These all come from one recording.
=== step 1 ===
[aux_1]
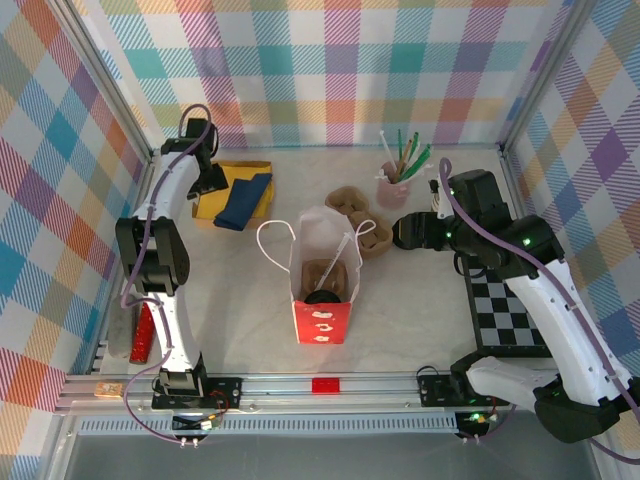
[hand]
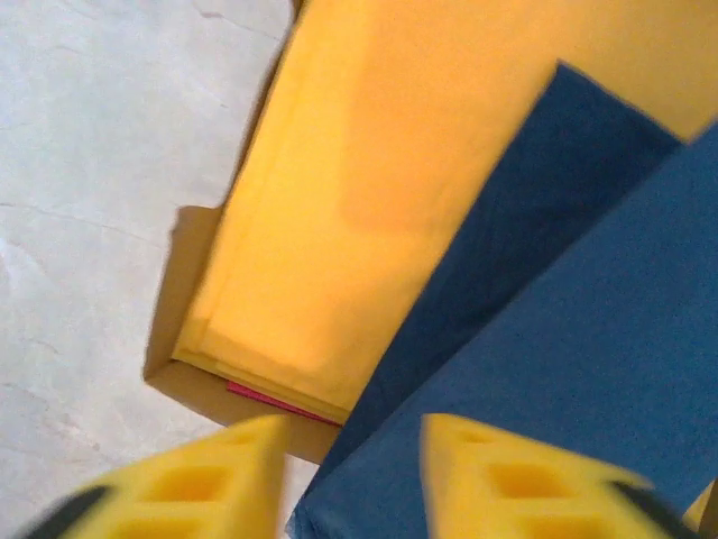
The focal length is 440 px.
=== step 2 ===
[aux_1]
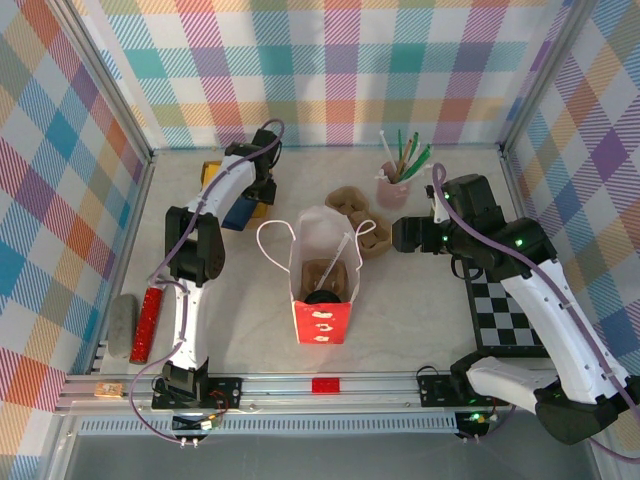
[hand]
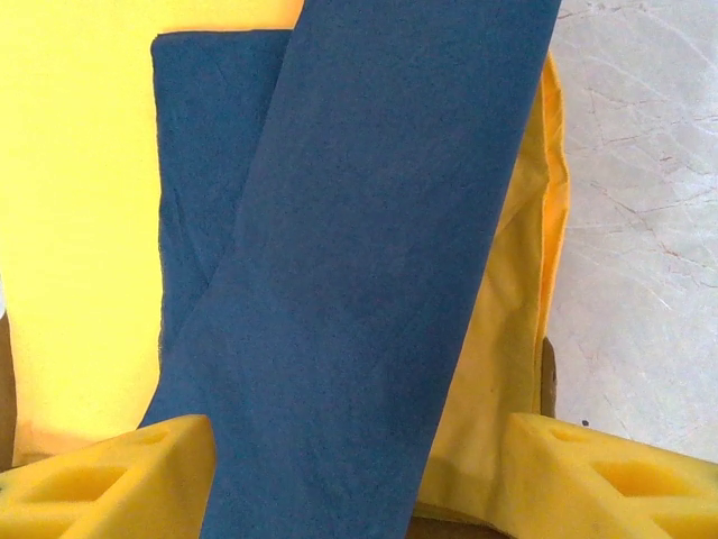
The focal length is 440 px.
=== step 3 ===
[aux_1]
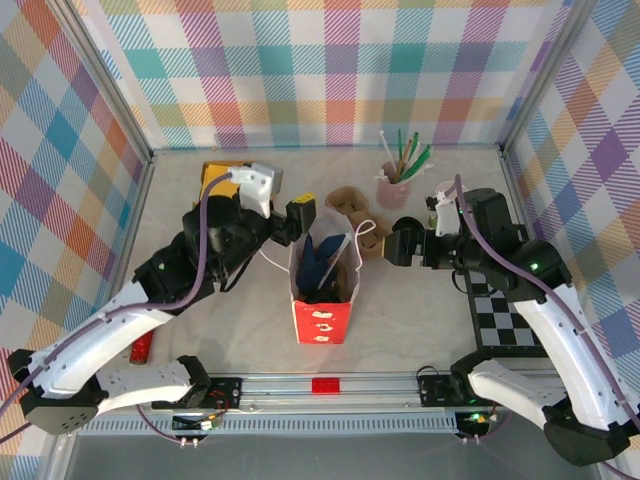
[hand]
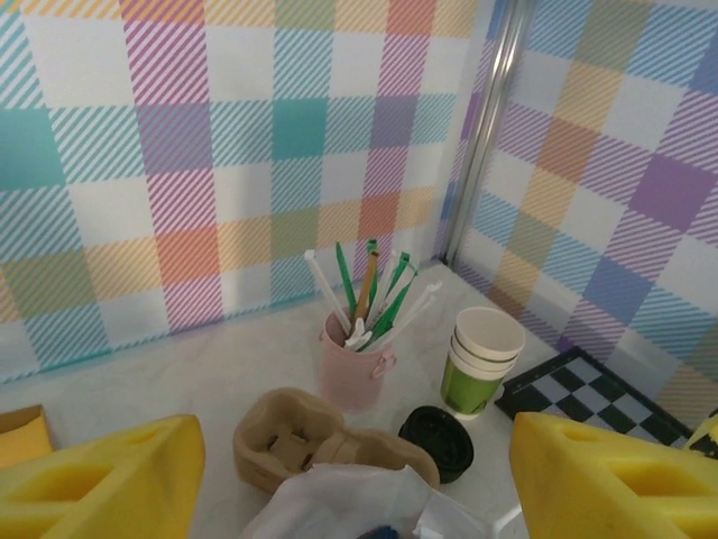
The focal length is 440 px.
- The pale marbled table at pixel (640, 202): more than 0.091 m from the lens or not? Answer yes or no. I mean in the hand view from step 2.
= yes
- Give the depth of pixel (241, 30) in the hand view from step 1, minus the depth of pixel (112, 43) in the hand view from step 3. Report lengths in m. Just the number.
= -0.279
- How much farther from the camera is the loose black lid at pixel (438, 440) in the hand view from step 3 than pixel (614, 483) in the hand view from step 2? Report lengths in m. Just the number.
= 0.481
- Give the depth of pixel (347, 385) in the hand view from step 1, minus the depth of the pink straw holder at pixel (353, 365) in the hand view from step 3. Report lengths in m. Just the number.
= -0.379
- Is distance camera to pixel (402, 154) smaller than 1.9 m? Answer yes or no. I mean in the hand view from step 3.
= yes
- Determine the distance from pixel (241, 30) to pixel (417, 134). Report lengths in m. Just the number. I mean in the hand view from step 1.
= 0.095
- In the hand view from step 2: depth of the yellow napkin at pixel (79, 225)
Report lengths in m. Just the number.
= 0.163
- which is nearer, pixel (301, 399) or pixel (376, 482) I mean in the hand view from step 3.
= pixel (376, 482)
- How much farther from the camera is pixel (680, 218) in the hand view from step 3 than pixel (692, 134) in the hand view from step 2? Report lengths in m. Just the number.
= 0.489
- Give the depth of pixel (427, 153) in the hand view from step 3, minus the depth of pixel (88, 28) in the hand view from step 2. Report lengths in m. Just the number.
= 0.678
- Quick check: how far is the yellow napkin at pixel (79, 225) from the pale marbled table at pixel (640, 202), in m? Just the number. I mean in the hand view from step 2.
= 0.196
